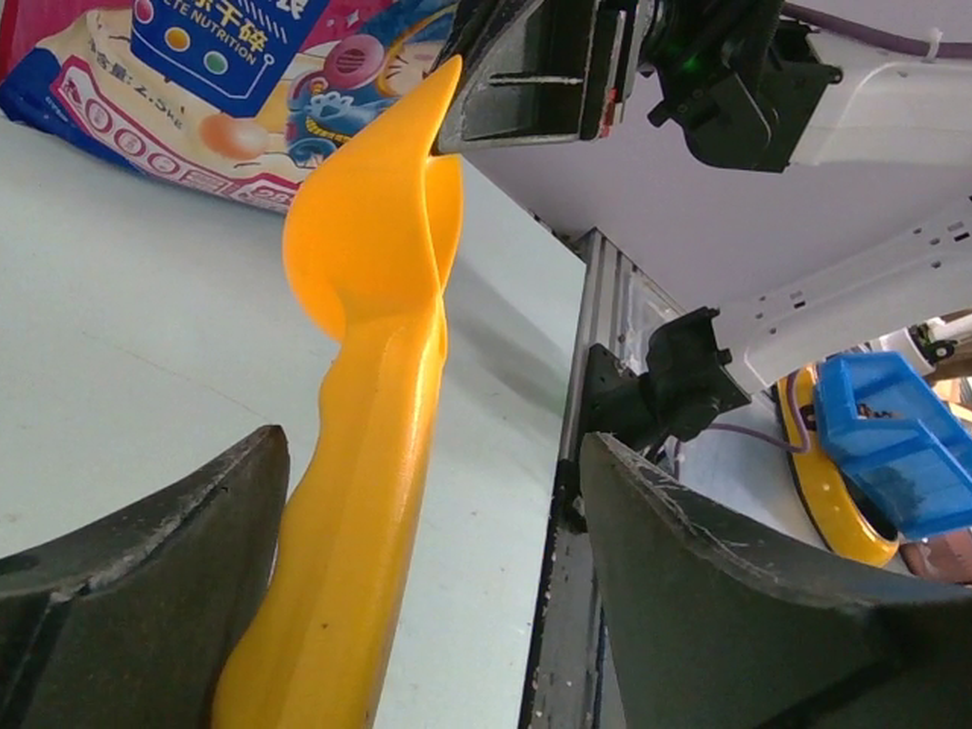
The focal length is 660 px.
- the pet food bag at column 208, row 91 left/right of gripper: left
- finger-to-yellow scoop at column 374, row 219 gap (m): 0.055
- the pet food bag depth estimate (m): 0.345
